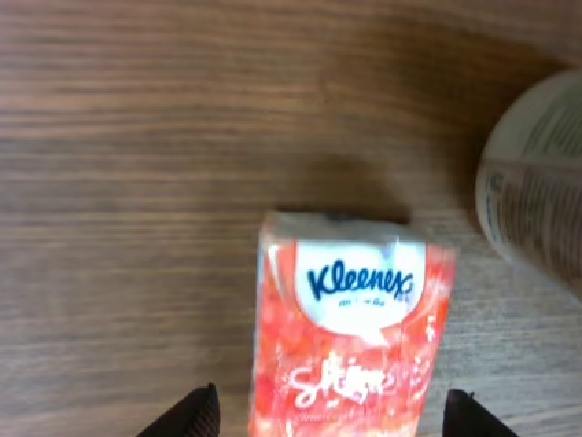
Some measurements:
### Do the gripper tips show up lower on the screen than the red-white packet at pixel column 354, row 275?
Yes.

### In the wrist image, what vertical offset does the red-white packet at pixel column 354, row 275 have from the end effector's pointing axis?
Up 1.8 cm.

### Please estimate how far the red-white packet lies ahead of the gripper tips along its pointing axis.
2.6 cm.

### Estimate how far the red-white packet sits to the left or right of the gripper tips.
Right 0.6 cm.

